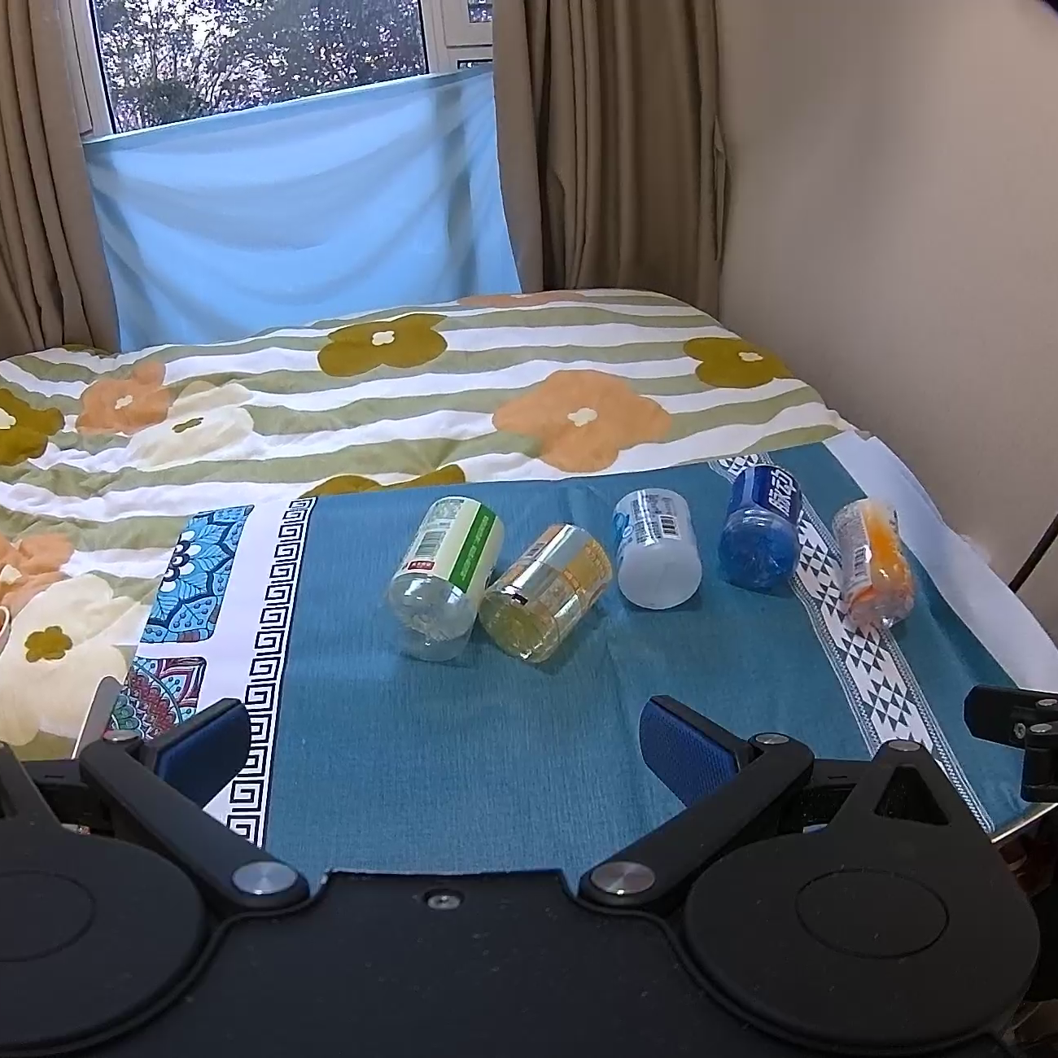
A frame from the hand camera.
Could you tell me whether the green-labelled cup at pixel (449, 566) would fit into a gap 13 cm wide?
Yep
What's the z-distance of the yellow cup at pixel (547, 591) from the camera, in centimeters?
About 37.3 cm
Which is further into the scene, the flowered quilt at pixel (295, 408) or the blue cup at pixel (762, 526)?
The flowered quilt
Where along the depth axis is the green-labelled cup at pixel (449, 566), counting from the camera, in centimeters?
About 39.4 cm
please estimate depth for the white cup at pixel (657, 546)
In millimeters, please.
About 391 mm
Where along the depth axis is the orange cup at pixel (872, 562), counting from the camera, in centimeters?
About 35.9 cm
